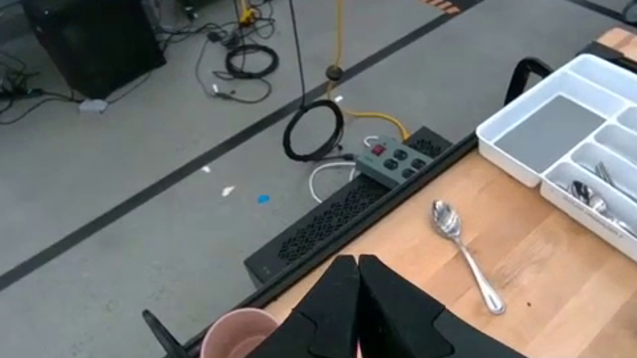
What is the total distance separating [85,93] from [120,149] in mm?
496

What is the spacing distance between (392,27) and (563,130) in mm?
1904

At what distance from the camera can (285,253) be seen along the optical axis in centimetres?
94.7

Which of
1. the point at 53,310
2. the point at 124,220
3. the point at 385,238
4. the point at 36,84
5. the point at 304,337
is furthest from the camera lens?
the point at 36,84

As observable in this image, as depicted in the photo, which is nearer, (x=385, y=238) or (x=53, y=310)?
(x=385, y=238)

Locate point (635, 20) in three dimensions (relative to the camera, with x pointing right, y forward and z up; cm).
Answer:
(164.2, 226.3, 82.1)

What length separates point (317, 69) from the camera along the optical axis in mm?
2294

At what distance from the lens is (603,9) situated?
7.779ft

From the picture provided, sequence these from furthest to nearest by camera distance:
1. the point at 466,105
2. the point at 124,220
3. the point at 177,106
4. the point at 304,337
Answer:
the point at 177,106 → the point at 466,105 → the point at 124,220 → the point at 304,337

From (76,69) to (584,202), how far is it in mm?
2317

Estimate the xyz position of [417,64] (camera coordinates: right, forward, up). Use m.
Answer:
(0.505, 2.234, 0.584)

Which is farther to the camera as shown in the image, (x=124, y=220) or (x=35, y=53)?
(x=35, y=53)

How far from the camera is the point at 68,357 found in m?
1.43

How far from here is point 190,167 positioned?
1935mm

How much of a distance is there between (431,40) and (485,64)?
1.087 ft

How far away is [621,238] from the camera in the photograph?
564 millimetres

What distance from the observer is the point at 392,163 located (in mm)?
1036

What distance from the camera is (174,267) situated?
1.62m

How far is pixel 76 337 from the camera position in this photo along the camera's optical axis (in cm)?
147.0

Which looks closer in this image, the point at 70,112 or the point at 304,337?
the point at 304,337

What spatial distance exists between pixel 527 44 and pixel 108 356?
92.95 inches

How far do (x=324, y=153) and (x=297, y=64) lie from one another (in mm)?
720

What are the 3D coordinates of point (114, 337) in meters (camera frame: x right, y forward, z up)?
(-0.713, 1.459, -0.555)
